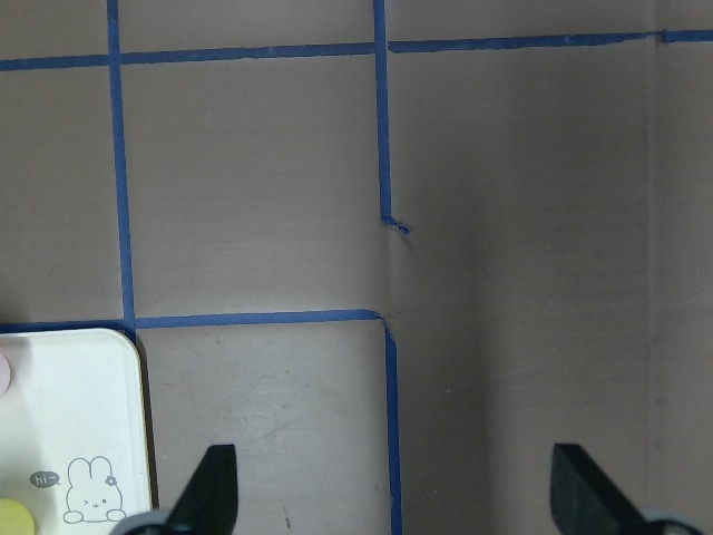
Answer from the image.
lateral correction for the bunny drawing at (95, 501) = left
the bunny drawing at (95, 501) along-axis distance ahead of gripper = 30.3 centimeters
